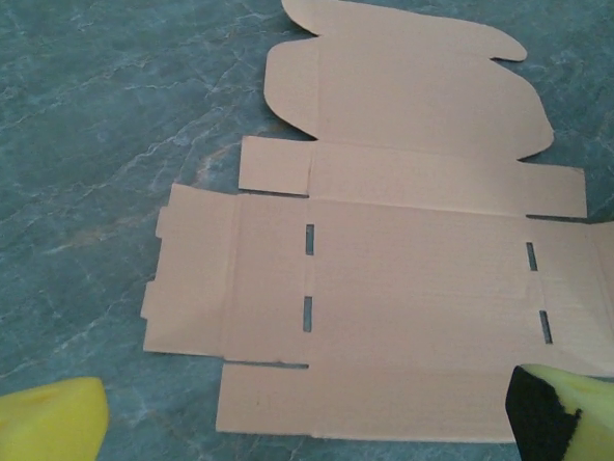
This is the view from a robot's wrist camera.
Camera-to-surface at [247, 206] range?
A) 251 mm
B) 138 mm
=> A
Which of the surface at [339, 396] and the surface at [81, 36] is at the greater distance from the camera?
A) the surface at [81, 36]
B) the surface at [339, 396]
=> A
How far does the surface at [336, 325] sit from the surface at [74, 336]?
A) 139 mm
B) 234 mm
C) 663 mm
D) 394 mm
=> A
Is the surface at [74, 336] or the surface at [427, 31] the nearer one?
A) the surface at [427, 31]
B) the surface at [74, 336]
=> B
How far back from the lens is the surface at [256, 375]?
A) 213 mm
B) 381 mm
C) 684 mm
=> A
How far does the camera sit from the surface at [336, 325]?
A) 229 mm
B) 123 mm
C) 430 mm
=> A
